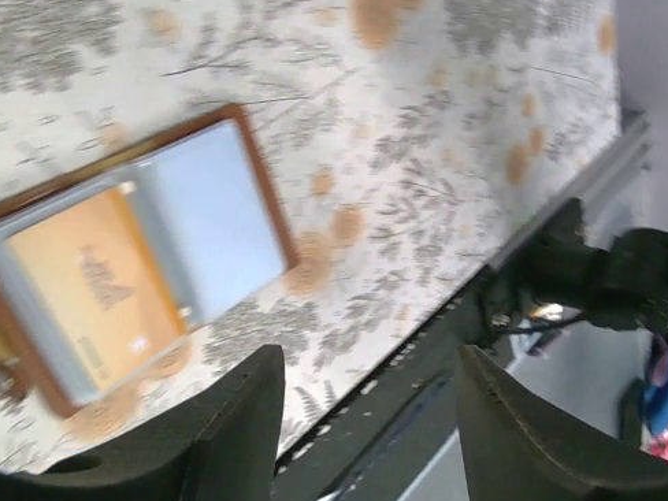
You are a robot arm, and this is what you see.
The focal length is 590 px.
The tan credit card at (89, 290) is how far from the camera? 0.280m
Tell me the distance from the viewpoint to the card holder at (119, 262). 0.288m
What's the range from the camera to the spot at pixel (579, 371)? 0.711m
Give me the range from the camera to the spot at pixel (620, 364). 0.809m
